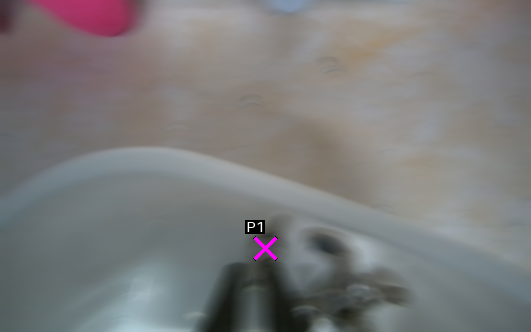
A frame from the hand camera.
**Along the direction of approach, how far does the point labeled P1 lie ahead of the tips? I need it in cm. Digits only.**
1

